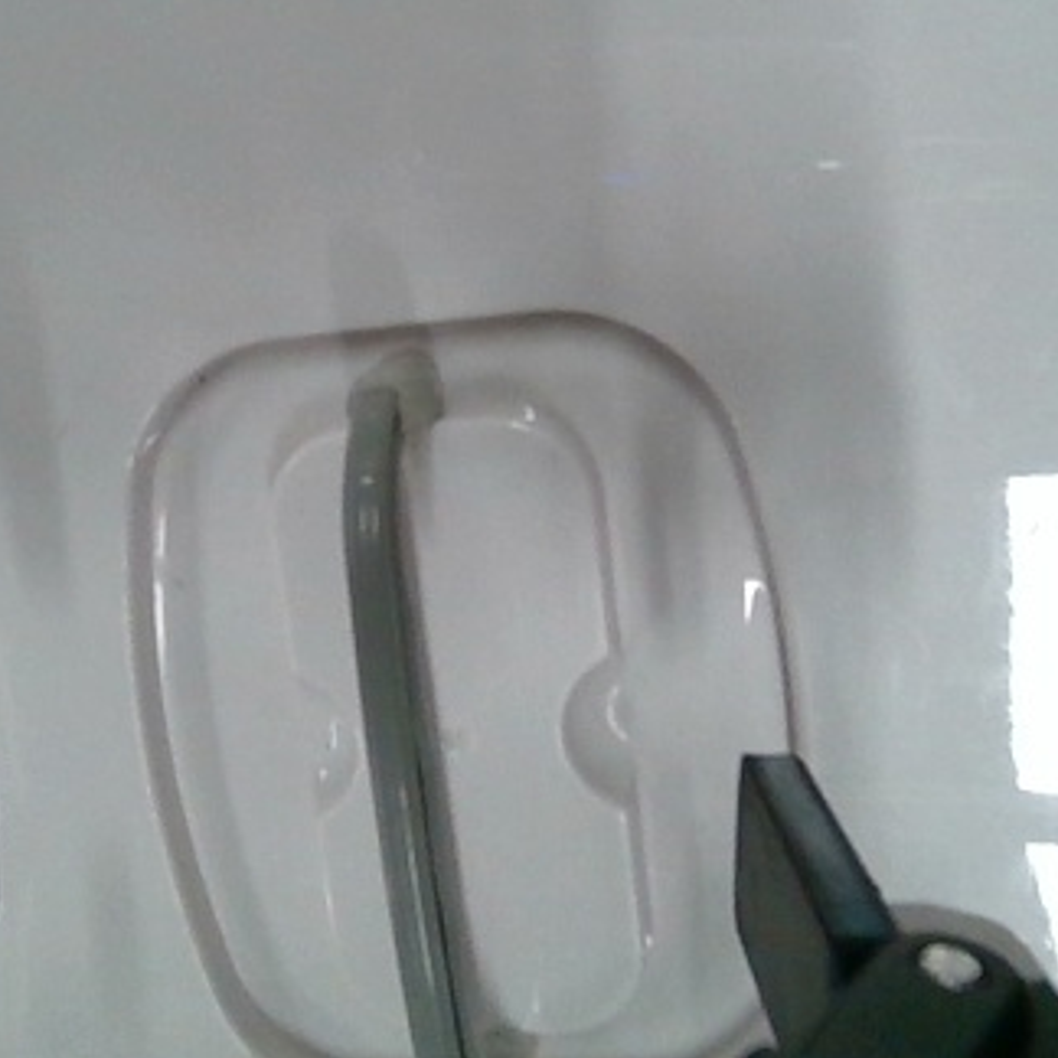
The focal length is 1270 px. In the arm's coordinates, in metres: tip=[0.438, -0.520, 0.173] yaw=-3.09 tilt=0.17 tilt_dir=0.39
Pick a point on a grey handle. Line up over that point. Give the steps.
Grey handle: at (406, 759)
Where the gripper would land: (398, 745)
Error right in the picture: about 0.001 m
Error up in the picture: about -0.002 m
Picture right, in the arm's axes = (cos(yaw), sin(yaw)) = (cos(-3.09), sin(-3.09)) = (-0.999, -0.052)
Picture up, in the arm's axes = (-sin(yaw), cos(yaw)) = (0.052, -0.999)
Move = error right * picture right + error up * picture up = 0.001 * (-0.999, -0.052) + (-0.002) * (0.052, -0.999) = (-0.001, 0.002) m
Goal = tip + move = (0.438, -0.520) + (-0.001, 0.002) = (0.437, -0.518) m
Length of the move = sqrt((-0.001)^2 + 0.002^2) = 0.002 m
Lined up to begin with (within 0.02 m)? 0.002 < 0.02, so yes
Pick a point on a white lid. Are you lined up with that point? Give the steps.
White lid: at (468, 171)
Where the gripper would land: (398, 745)
Error right in the picture: about 0.012 m
Error up in the picture: about 0.083 m
Picture right, in the arm's axes = (cos(yaw), sin(yaw)) = (cos(-3.09), sin(-3.09)) = (-0.999, -0.052)
Picture up, in the arm's axes = (-sin(yaw), cos(yaw)) = (0.052, -0.999)
Move = error right * picture right + error up * picture up = 0.012 * (-0.999, -0.052) + 0.083 * (0.052, -0.999) = (-0.008, -0.084) m
Goal = tip + move = (0.438, -0.520) + (-0.008, -0.084) = (0.430, -0.604) m
Length of the move = sqrt((-0.008)^2 + (-0.084)^2) = 0.084 m
Lined up (within 0.02 m)? 0.084 >= 0.02, so no
